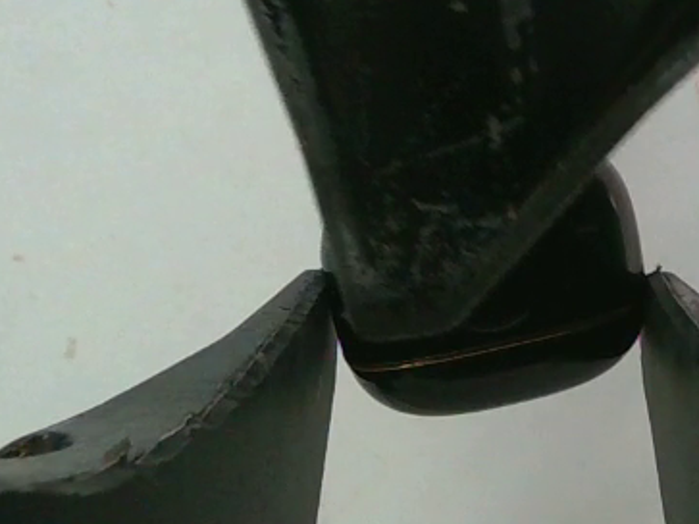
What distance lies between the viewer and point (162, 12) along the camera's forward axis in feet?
1.115

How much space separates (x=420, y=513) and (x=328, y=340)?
28.3cm

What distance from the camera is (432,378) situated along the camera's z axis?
0.136 meters

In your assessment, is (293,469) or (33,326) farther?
(33,326)

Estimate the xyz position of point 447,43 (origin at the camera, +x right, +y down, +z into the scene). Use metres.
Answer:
(0.010, -0.022, 0.080)

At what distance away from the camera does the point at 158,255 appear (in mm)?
334

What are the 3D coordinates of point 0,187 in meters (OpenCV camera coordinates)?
(-0.116, -0.026, 0.304)

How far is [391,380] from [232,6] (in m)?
0.260

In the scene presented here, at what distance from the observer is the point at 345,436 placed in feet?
1.232

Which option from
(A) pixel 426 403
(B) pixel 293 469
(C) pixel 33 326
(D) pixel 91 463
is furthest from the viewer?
(C) pixel 33 326

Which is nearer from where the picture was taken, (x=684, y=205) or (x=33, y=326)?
(x=33, y=326)

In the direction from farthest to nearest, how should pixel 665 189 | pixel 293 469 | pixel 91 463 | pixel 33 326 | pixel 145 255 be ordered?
pixel 665 189
pixel 145 255
pixel 33 326
pixel 293 469
pixel 91 463

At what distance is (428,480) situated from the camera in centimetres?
40.0

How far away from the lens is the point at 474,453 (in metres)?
0.418

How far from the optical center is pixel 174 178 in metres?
0.339

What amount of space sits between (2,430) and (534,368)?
0.726 feet

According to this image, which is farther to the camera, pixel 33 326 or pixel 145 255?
pixel 145 255

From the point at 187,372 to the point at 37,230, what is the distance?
0.227 meters

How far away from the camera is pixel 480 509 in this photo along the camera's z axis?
41.8 cm

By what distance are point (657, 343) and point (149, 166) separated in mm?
247

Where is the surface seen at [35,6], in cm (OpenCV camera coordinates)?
(-11.1, -9.2, 31.3)

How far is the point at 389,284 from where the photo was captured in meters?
0.103

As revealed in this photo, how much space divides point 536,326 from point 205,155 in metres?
0.238
